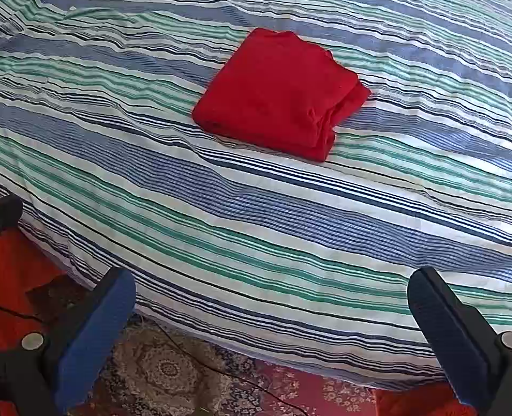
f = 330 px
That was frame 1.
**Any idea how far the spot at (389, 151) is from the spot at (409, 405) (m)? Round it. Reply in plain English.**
In the real scene, the spot at (389, 151) and the spot at (409, 405) are separated by 0.31 m, point to point.

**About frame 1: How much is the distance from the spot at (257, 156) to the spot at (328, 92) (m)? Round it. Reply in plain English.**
Going straight from the spot at (257, 156) to the spot at (328, 92) covers 0.15 m.

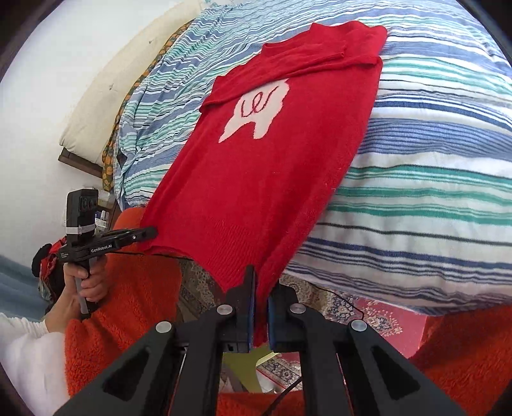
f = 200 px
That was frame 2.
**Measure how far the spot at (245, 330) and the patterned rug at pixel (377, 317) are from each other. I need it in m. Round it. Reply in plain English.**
The distance from the spot at (245, 330) to the patterned rug at pixel (377, 317) is 0.58 m.

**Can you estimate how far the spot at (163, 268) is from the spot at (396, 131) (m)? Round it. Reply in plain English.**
distance from the spot at (396, 131) to the spot at (163, 268) is roughly 0.46 m

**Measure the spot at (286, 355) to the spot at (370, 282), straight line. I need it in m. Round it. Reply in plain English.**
The direct distance between the spot at (286, 355) and the spot at (370, 282) works out to 0.63 m.

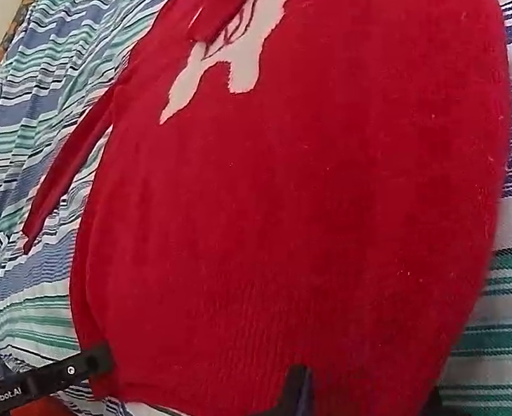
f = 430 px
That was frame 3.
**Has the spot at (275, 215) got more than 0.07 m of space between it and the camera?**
yes

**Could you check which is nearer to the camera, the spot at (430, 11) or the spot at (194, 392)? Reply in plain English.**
The spot at (430, 11) and the spot at (194, 392) differ in depth, and the closer of them is the spot at (430, 11).

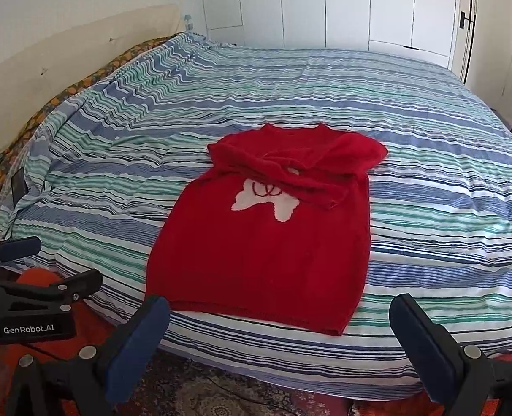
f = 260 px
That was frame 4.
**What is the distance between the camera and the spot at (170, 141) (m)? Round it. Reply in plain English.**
The z-distance from the camera to the spot at (170, 141) is 0.68 m.

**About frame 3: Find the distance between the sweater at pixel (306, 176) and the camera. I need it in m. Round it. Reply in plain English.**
The camera is separated from the sweater at pixel (306, 176) by 0.16 m.

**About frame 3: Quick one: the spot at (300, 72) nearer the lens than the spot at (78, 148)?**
yes

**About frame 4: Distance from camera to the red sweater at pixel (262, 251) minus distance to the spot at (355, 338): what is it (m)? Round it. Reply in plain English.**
The red sweater at pixel (262, 251) sits deeper in the scene than the spot at (355, 338), by 0.11 m.

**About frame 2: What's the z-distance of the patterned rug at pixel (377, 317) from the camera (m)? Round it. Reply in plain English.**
Along the camera's viewing axis, the patterned rug at pixel (377, 317) is 0.46 m out.

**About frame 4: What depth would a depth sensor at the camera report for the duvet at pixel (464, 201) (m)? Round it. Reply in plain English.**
The distance from the camera to the duvet at pixel (464, 201) is 0.39 m.

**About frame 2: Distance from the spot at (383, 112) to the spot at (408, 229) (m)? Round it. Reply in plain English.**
The 3D distance between the spot at (408, 229) and the spot at (383, 112) comes to 0.12 m.

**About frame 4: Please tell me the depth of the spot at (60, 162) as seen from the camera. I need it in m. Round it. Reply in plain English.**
The range from the camera to the spot at (60, 162) is 0.67 m.

